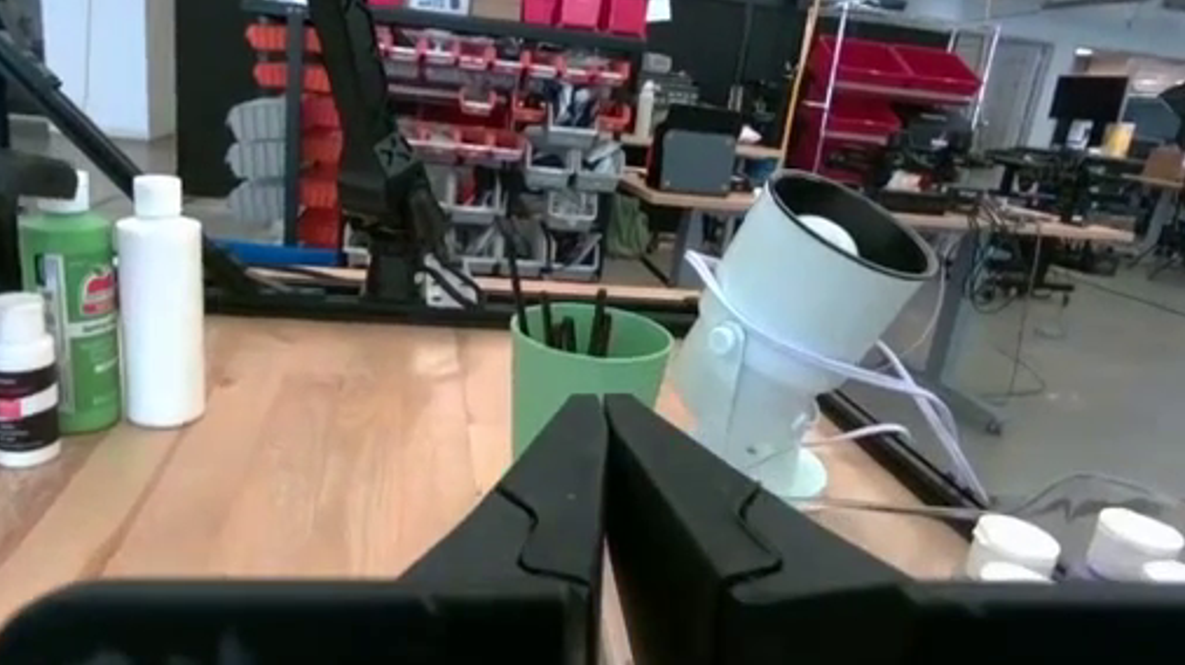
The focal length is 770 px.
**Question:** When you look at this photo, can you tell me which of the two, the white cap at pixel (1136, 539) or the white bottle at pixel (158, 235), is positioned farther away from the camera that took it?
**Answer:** the white bottle

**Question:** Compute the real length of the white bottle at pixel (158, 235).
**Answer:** ~16.3 centimetres

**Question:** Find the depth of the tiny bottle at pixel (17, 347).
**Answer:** ~42.3 centimetres

